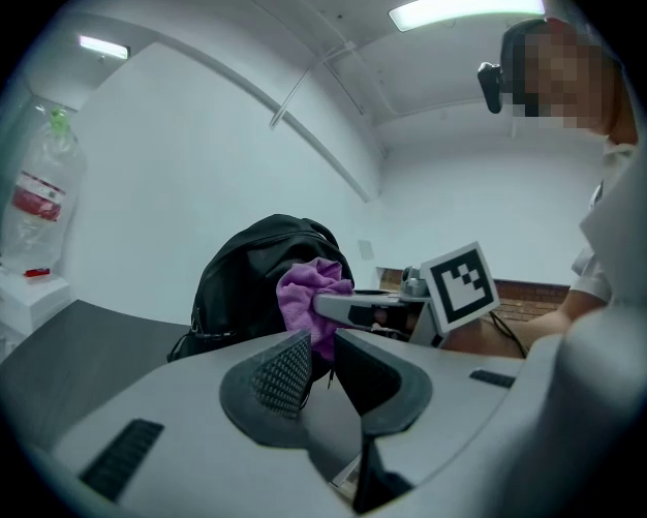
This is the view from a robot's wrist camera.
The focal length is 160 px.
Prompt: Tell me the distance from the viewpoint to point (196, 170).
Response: approx. 0.541 meters

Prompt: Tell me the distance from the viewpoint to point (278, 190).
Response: approx. 0.888 meters

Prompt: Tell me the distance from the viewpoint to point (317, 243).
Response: approx. 0.279 meters

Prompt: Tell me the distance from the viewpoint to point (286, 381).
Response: approx. 0.079 meters

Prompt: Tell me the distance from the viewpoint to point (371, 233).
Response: approx. 1.633 meters

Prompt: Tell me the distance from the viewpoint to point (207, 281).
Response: approx. 0.200 meters

